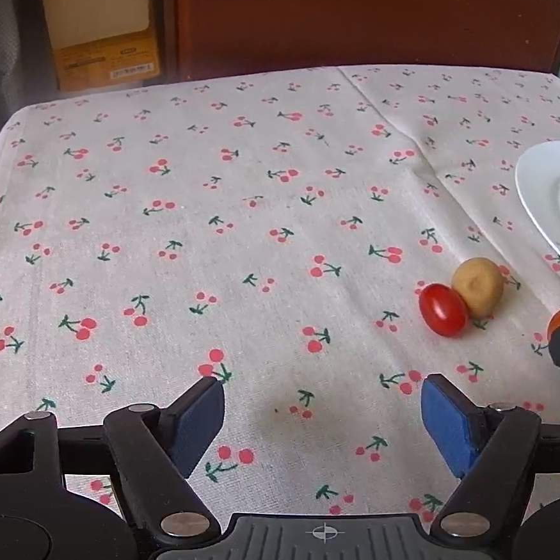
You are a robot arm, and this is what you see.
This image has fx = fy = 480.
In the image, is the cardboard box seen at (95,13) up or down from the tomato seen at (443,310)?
Up

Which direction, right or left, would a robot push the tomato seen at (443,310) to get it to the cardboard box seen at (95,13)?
Left

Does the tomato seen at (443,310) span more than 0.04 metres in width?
No

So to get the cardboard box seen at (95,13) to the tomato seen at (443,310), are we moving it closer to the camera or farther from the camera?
Closer

